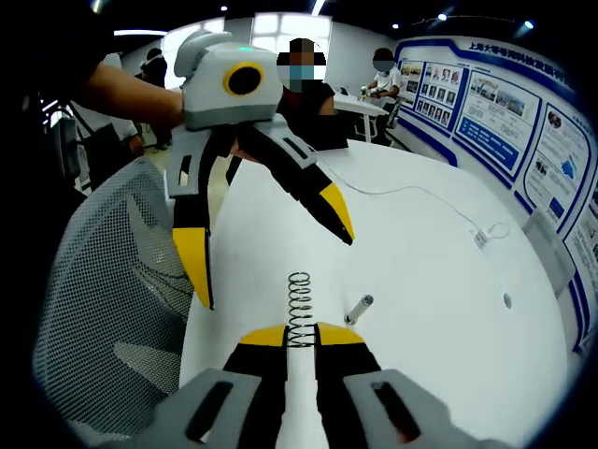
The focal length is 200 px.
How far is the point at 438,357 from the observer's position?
0.582ft

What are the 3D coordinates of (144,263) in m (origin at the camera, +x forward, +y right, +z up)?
(0.194, -0.207, -0.041)

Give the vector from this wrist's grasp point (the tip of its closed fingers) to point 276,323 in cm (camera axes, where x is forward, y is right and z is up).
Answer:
(8.5, -3.5, -4.4)

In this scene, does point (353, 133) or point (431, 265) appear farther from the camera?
point (353, 133)

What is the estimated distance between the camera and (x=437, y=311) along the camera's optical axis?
0.748 feet

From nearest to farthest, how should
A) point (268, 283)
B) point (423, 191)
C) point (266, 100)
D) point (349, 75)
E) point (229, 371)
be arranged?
point (229, 371) < point (266, 100) < point (268, 283) < point (423, 191) < point (349, 75)

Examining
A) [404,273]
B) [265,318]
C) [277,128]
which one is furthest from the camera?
[404,273]

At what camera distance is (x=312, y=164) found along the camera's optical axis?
156 mm

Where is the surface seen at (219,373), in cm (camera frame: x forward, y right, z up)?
(5.1, -2.9, -4.9)

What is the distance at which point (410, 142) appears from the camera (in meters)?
3.00

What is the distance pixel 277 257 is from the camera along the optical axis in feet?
0.91

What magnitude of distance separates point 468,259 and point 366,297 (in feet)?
1.06

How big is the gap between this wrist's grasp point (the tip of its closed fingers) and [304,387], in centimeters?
10.7

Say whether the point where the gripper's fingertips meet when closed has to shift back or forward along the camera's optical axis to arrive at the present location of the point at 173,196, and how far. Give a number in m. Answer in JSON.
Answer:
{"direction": "back", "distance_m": 0.019}

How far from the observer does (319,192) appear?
0.15 metres

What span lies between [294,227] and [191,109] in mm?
244

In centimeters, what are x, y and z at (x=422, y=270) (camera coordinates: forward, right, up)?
(28.3, 20.3, -6.6)

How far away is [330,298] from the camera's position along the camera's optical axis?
9.41 inches

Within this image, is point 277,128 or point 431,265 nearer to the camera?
point 277,128

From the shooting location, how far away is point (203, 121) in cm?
11.4

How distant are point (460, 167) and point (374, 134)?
1.28m

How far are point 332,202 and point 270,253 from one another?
156 mm

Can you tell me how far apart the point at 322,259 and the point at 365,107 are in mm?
2042

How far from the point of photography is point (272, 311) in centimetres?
21.9

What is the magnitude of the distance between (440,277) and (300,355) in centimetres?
26.5

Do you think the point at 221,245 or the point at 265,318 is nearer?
the point at 265,318

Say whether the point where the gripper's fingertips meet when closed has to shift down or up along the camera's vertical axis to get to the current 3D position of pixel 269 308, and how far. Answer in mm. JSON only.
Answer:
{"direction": "down", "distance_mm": 30}
